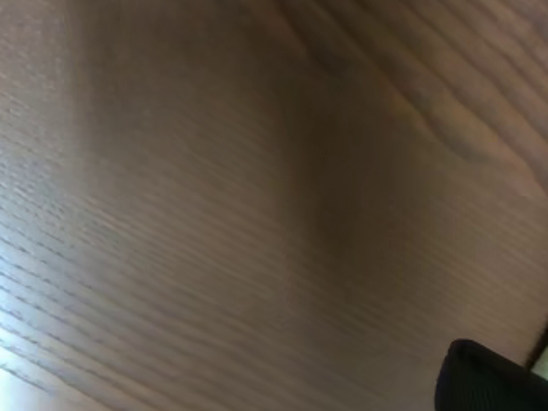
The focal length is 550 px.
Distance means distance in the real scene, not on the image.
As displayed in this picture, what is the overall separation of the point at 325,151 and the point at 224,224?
0.056 meters

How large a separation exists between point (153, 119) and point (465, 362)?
0.535 feet

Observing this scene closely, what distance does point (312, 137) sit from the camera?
0.248 metres

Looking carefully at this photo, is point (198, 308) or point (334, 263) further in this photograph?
point (334, 263)

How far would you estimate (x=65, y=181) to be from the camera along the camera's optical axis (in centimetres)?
21.2

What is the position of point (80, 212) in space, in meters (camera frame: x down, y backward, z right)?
(0.003, -0.217, -0.079)

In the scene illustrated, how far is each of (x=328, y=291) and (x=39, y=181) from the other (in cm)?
14.1

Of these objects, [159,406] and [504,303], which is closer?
[159,406]

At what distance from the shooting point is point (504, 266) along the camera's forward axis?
302mm

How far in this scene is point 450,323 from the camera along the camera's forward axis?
298 mm

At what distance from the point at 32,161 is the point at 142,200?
0.048 meters

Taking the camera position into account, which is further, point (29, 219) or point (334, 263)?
point (334, 263)

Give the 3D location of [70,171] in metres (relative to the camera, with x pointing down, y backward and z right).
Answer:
(-0.014, -0.212, -0.082)

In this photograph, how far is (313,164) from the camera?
25.1cm

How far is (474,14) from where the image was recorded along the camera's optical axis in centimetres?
26.5

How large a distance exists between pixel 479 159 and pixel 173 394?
0.182m

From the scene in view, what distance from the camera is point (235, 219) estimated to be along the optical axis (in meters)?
0.243

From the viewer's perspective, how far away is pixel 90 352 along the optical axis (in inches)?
9.10

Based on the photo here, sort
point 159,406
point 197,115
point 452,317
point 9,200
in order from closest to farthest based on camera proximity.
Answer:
point 9,200
point 197,115
point 159,406
point 452,317

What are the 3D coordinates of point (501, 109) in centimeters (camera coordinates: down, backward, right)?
(-4.6, -28.1, 10.6)

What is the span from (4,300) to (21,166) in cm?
5.6

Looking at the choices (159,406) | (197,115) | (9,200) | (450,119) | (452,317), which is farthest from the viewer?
(452,317)

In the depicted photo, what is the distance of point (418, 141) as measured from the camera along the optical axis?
268 millimetres
